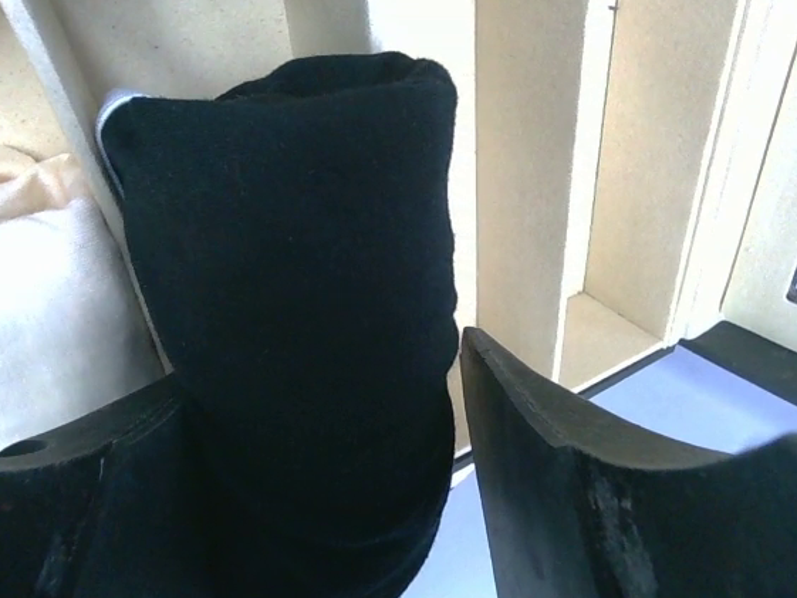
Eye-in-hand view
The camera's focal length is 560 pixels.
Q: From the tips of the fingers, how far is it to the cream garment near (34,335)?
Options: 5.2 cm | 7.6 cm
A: 7.6 cm
